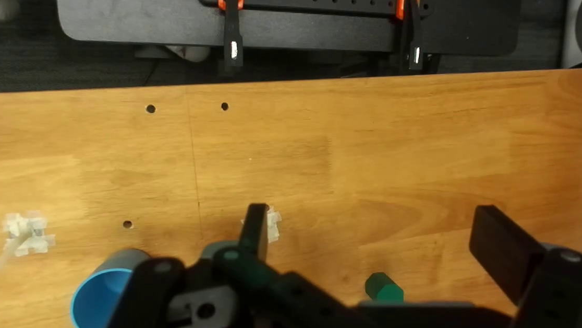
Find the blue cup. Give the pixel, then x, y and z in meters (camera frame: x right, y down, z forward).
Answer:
(97,302), at (-0.205, 0.147, 0.405)

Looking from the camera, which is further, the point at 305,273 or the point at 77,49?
the point at 77,49

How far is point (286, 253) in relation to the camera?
19.24 inches

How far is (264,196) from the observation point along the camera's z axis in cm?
47.2

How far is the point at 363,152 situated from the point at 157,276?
0.415m

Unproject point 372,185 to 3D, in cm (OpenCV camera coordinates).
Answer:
(10.8, 2.8, 50.4)

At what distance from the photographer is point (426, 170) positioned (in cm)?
51.9

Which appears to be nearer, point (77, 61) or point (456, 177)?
point (456, 177)

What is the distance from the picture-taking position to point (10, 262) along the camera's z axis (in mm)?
418

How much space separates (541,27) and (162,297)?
1667 millimetres

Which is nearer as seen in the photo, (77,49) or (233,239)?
(233,239)

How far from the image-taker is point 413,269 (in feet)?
1.756

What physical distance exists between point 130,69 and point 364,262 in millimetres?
868

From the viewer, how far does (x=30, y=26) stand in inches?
39.64

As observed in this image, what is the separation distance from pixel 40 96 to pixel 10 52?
31.11 inches

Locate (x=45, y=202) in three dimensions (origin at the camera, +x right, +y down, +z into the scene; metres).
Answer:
(-0.266, 0.042, 0.417)

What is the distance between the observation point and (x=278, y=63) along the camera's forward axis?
108.2 cm

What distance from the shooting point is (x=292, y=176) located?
477 millimetres
